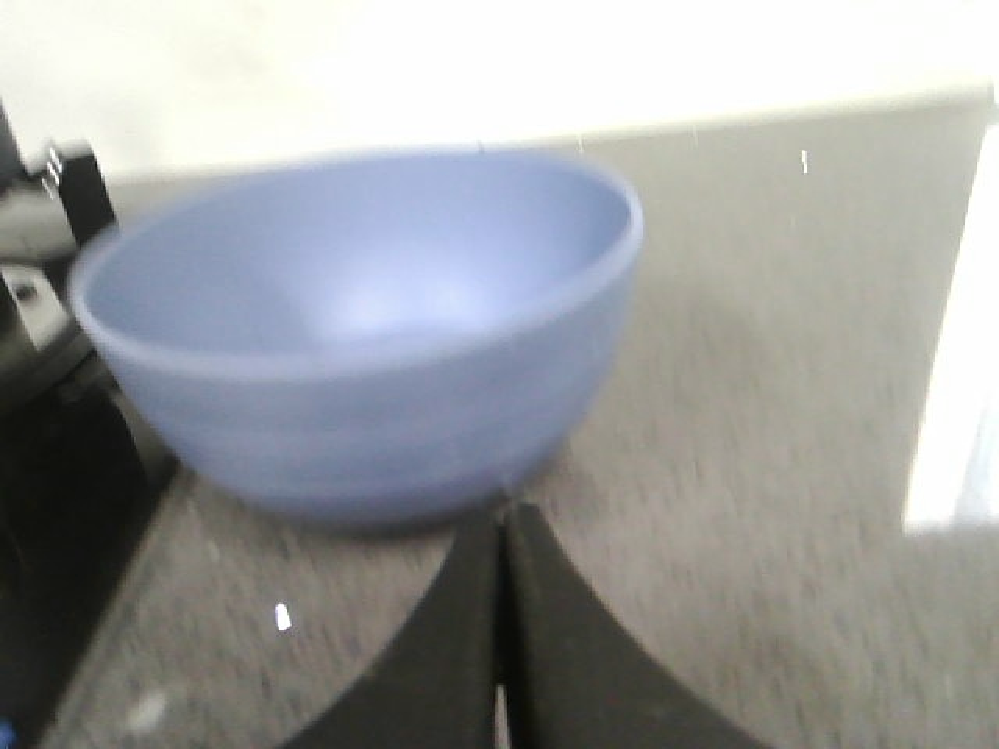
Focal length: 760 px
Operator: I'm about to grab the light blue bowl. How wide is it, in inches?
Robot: Around 4.5 inches across.
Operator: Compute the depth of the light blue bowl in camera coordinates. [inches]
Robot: About 10.8 inches from the camera.
